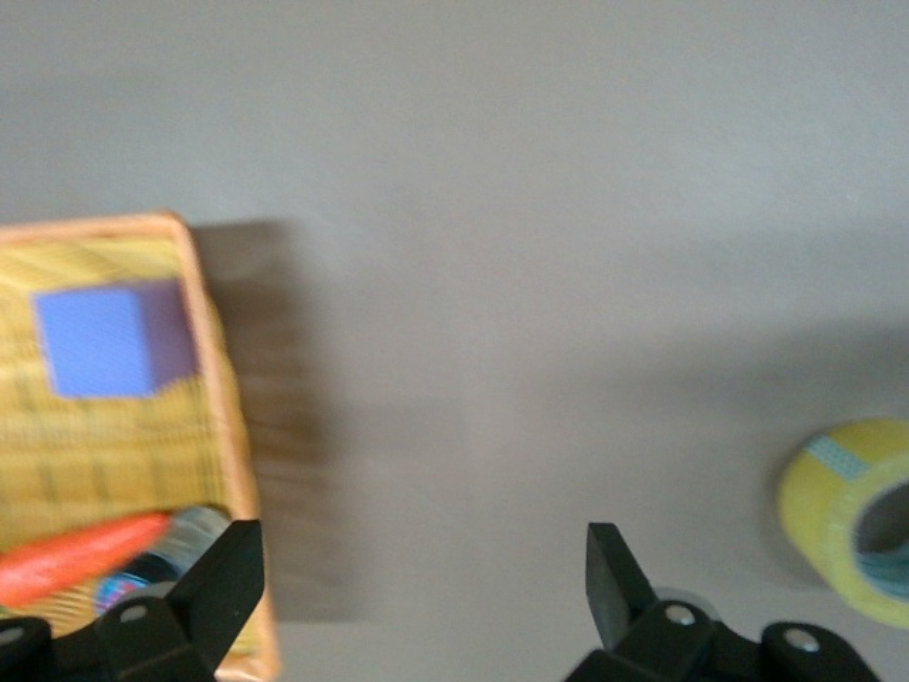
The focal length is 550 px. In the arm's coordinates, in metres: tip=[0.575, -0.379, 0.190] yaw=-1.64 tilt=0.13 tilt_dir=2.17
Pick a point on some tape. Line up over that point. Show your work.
Tape: pixel (844, 486)
Going straight down, the gripper lands at: (473, 393)
Gap right in the picture ≈ 0.203 m
Gap up in the picture ≈ -0.038 m
Picture right, in the arm's axes = (cos(yaw), sin(yaw)) = (cos(-1.64), sin(-1.64)) = (-0.069, -0.998)
Picture up, in the arm's axes = (-sin(yaw), cos(yaw)) = (0.998, -0.069)
Move = gap right × picture right + gap up × picture up = 0.203 × (-0.069, -0.998) + (-0.038) × (0.998, -0.069) = (-0.052, -0.200) m
Target = tip + move = (0.575, -0.379) + (-0.052, -0.200) = (0.523, -0.579) m
Distance to move = √((-0.052)² + (-0.200)²) = 0.207 m
Lined up to begin with (within 0.02 m)? 0.207 ≥ 0.02, so no
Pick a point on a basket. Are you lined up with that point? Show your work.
Basket: pixel (83, 462)
Going straight down, the gripper lands at: (473, 393)
Gap right in the picture ≈ -0.280 m
Gap up in the picture ≈ -0.053 m
Picture right, in the arm's axes = (cos(yaw), sin(yaw)) = (cos(-1.64), sin(-1.64)) = (-0.069, -0.998)
Picture up, in the arm's axes = (-sin(yaw), cos(yaw)) = (0.998, -0.069)
Move = gap right × picture right + gap up × picture up = -0.280 × (-0.069, -0.998) + (-0.053) × (0.998, -0.069) = (-0.034, 0.283) m
Target = tip + move = (0.575, -0.379) + (-0.034, 0.283) = (0.541, -0.096) m
Distance to move = √((-0.034)² + 0.283²) = 0.285 m
Lined up (within 0.02 m)? 0.285 ≥ 0.02, so no
